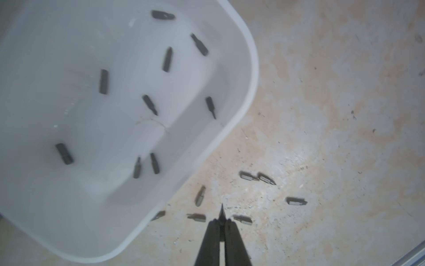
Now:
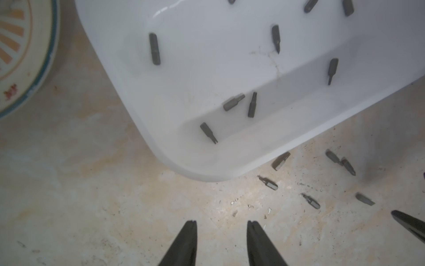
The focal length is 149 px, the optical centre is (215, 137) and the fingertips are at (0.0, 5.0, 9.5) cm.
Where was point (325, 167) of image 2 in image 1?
[244, 186]
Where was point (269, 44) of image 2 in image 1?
[147, 110]
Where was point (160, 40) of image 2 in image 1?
[68, 144]
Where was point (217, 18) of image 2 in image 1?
[100, 110]
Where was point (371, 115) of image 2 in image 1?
[270, 125]
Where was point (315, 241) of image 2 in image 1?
[263, 251]
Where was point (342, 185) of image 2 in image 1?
[268, 196]
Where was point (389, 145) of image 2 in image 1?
[301, 144]
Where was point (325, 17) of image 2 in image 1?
[186, 66]
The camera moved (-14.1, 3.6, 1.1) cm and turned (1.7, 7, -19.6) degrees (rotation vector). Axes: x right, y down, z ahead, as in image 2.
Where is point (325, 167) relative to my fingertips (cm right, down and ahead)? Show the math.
Same point in image 1: (244, 186)
Lens distortion: small
Corrected for the turn = (244, 186) rotated by (-1.7, -7, 19.6) degrees = (207, 194)
Parallax in x = 207 - 325 = -118 px
Pixels from centre = 207 - 215 = -8 px
Depth = (focal length * move right - pixels from centre * move ahead) / parallax = (149 * (-14.1) - (-8) * 1.1) / (-118) = (-2100.9 - (-8.8)) / (-118) = -2092.1 / (-118) = 17.7 cm
Right of the camera ~ 13.1 cm
Down from the camera ~ 3.3 cm
Offset = (right, down, depth) - fingertips = (13.1, 3.3, 17.7) - (0.0, 5.0, 9.5) = (13.1, -1.7, 8.2) cm
Between the fingers? no
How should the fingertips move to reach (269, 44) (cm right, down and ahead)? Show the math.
Same point in image 1: (147, 110)
Lens distortion: small
Corrected for the turn = (147, 110) rotated by (-1.7, -7, 19.6) degrees = (138, 87)
Parallax in x = 138 - 269 = -131 px
Pixels from centre = 138 - 215 = -77 px
Depth = (focal length * move right - pixels from centre * move ahead) / parallax = (149 * (-14.1) - (-77) * 1.1) / (-131) = (-2100.9 - (-84.7)) / (-131) = -2016.2 / (-131) = 15.4 cm
Right of the camera ~ 5.6 cm
Down from the camera ~ -9.1 cm
Offset = (right, down, depth) - fingertips = (5.6, -9.1, 15.4) - (0.0, 5.0, 9.5) = (5.6, -14.1, 5.9) cm
Between the fingers? no
